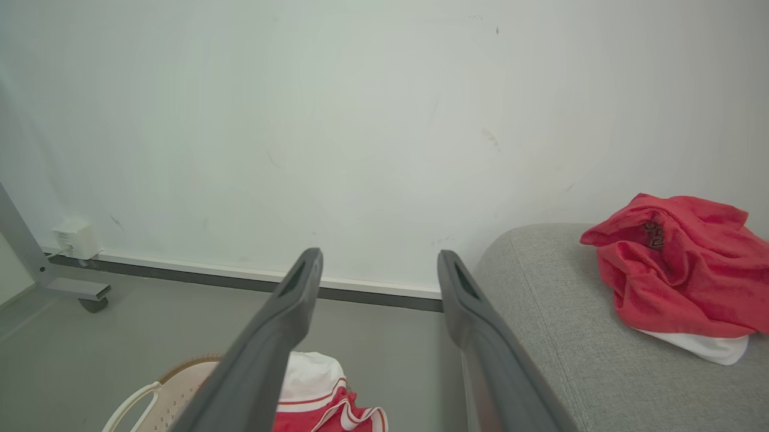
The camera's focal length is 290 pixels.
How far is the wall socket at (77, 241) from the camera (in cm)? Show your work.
Actual size ≈ 11.1 cm
Edge pixels: (69, 221), (85, 259)
Apparent size = √((85 − 69)² + (259 − 221)²) = 41 px
Distance = focal length × actual size / apparent size = 290 × 11.1 / 41 = 78.5 cm
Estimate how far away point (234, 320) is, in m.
0.71
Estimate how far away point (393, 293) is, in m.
0.73
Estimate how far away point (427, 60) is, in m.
0.47
